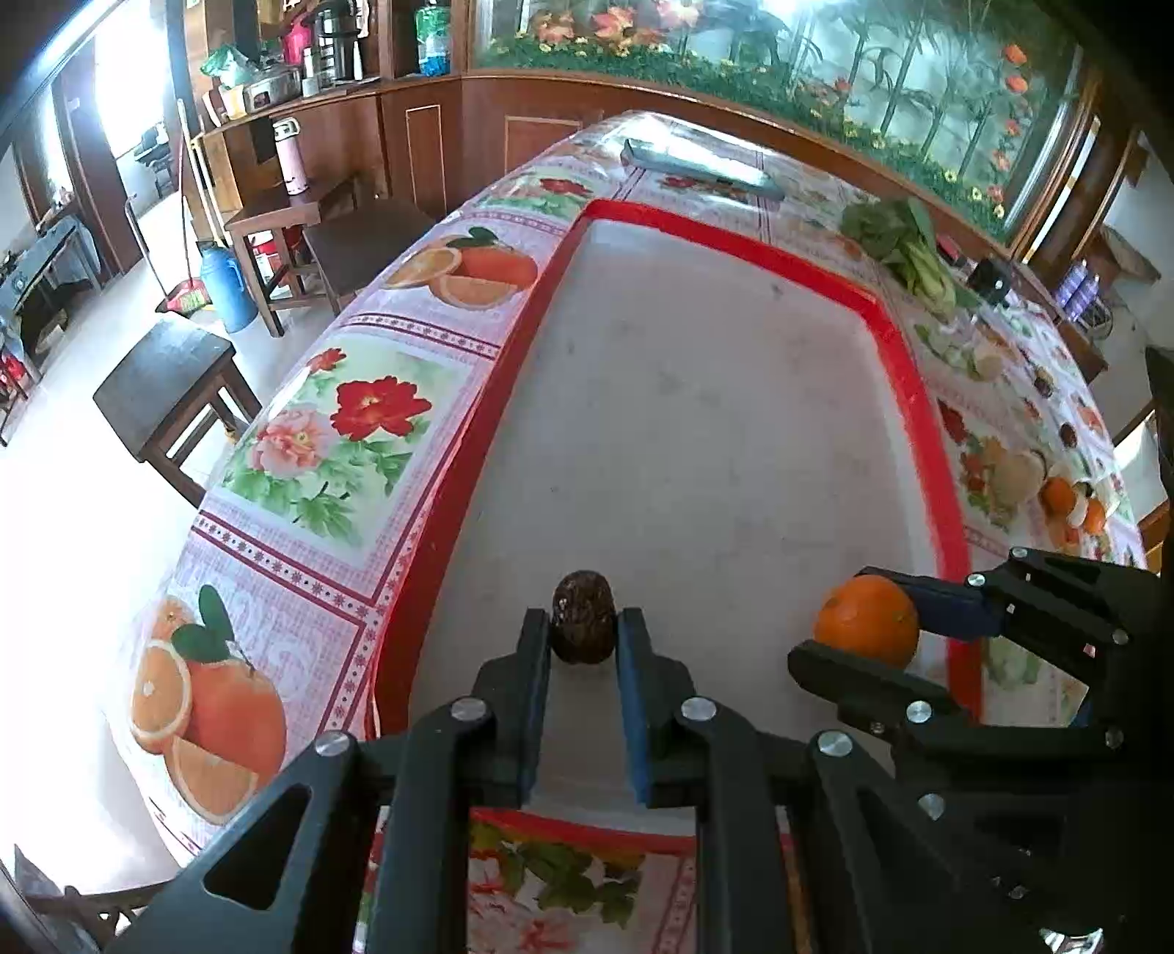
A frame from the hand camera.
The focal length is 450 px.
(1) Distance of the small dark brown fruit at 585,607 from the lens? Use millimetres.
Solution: 120 mm
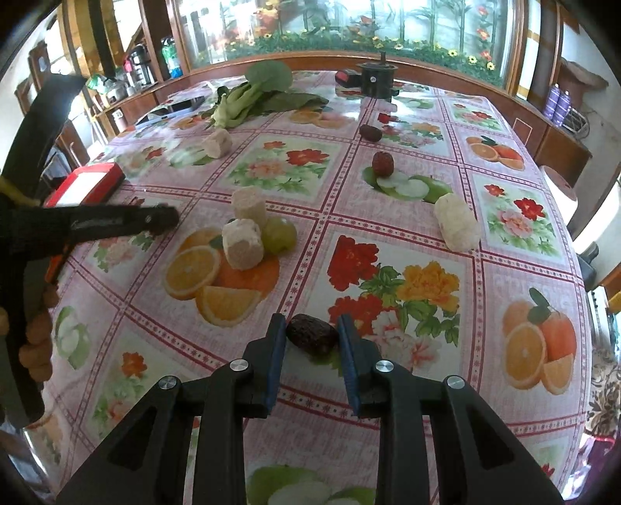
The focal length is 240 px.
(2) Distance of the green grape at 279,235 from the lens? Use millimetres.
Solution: 148 mm
